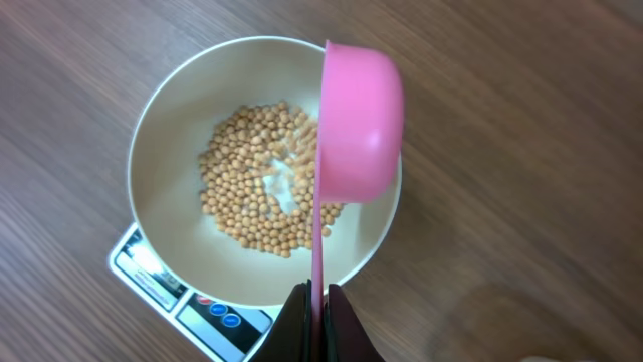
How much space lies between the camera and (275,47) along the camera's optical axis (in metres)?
0.21

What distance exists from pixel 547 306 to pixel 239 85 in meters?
0.32

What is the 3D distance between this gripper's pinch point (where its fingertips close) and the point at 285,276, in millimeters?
138

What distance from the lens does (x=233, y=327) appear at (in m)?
0.27

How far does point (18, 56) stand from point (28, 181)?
125mm

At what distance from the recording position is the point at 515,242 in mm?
291

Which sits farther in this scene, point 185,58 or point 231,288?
point 185,58

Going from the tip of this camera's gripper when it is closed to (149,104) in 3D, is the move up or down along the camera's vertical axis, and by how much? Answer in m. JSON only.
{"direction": "up", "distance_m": 0.082}

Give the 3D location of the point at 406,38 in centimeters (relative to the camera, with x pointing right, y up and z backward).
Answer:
(8.5, 13.7, -31.4)

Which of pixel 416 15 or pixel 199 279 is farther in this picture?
pixel 416 15

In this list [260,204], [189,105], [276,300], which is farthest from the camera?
[260,204]

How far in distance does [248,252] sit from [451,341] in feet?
0.63

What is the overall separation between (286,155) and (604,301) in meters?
0.30

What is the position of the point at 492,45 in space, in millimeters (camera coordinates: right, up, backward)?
(168, 130, -312)

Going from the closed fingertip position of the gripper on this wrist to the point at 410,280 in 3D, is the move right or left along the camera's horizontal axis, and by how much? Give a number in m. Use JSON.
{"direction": "right", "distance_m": 0.082}

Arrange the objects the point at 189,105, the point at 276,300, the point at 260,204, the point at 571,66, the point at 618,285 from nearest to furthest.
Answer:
the point at 276,300, the point at 189,105, the point at 260,204, the point at 618,285, the point at 571,66

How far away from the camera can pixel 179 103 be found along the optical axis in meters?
0.22

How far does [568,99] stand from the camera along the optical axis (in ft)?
1.00

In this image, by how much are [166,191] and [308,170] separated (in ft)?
0.34

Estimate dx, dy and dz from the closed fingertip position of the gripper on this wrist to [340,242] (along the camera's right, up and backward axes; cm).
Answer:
(1.6, -1.0, -14.2)

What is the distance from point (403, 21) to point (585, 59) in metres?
0.18

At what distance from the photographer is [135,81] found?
0.31 m

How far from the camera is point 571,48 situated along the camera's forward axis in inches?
12.20

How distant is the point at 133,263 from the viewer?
10.95 inches

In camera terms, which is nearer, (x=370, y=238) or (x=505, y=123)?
(x=370, y=238)

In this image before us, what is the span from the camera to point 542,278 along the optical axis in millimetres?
287

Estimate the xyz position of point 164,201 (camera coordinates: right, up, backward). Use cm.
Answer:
(-10.5, -1.4, -22.2)
